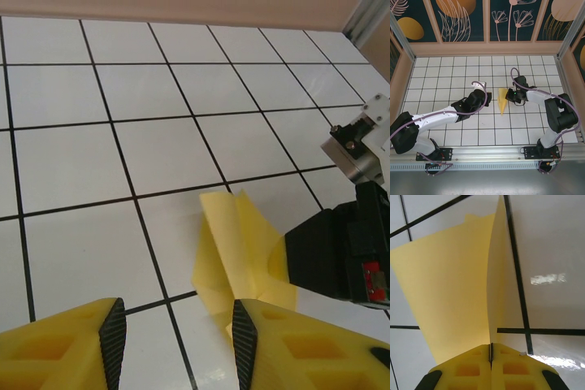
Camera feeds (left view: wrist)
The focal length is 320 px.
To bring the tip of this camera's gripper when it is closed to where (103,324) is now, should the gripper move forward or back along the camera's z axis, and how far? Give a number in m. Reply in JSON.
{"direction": "back", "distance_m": 0.022}

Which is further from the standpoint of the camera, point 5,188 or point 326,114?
point 326,114

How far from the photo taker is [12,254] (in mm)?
242

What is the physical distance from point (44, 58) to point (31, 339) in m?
0.390

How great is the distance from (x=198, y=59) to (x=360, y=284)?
377 millimetres

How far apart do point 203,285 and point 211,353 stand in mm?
53

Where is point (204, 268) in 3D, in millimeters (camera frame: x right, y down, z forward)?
(9, 65, 283)

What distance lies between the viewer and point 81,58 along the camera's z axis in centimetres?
39.0

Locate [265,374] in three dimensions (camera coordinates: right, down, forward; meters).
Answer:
(0.014, 0.036, 0.065)

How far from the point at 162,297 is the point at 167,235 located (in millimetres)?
56

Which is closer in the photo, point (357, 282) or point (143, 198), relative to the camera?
point (357, 282)

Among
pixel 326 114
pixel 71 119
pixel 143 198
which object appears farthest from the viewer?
pixel 326 114

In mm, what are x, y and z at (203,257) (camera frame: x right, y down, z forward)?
(7, 56, 288)

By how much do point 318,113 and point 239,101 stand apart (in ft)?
0.398

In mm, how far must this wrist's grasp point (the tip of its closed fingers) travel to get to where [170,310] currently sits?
171

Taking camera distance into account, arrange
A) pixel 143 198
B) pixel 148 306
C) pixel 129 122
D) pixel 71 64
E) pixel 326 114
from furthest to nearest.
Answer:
pixel 326 114 → pixel 71 64 → pixel 129 122 → pixel 143 198 → pixel 148 306

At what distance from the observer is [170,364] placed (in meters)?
0.232

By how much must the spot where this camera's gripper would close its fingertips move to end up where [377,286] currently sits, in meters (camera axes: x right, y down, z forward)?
(0.101, 0.014, 0.082)

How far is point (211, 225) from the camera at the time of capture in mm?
286

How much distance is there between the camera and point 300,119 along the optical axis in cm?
44.3

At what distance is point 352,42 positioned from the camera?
69.4 centimetres

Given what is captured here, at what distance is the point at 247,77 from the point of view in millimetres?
466

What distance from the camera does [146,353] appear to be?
231 mm

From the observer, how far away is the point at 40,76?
355mm

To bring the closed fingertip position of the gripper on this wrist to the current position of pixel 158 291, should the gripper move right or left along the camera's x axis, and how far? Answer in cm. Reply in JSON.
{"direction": "left", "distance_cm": 2.6}

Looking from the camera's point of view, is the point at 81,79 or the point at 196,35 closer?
the point at 81,79

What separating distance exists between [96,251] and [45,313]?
0.198 feet
